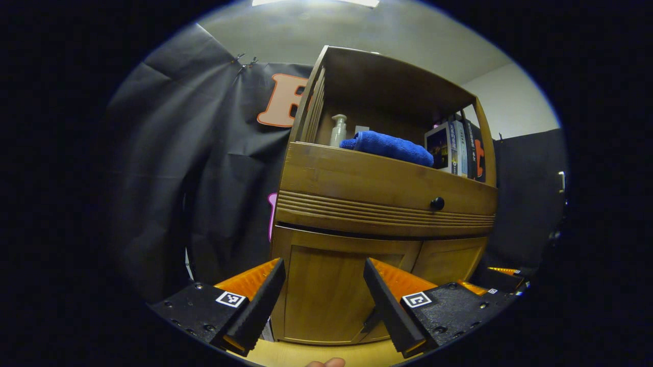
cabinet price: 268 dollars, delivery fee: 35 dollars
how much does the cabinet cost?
268 dollars
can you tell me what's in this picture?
a gripper with two orange and black jaws faces a wooden cabinet with some items on its open shelf, with black sheeting hanging to the left.
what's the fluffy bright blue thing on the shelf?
it looks like a folded blue towel.
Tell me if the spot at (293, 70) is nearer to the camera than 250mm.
Nope
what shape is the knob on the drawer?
the knob is round.
